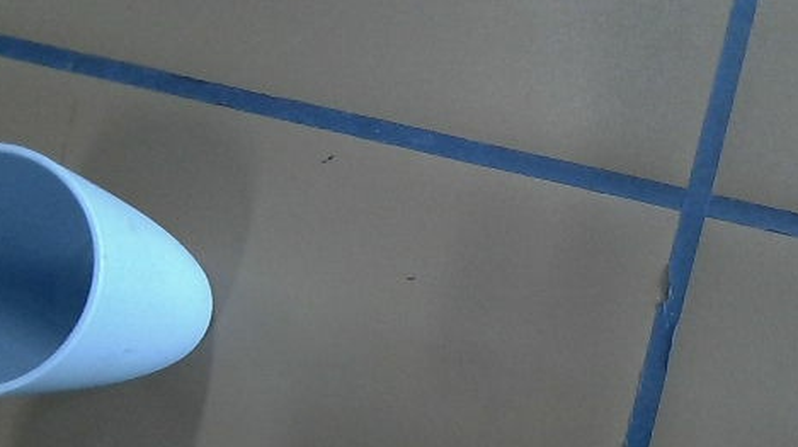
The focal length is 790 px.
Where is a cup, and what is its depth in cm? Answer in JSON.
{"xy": [57, 310], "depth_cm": 32.1}
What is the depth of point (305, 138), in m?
0.34
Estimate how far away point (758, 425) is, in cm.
32.1
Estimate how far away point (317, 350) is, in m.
0.34
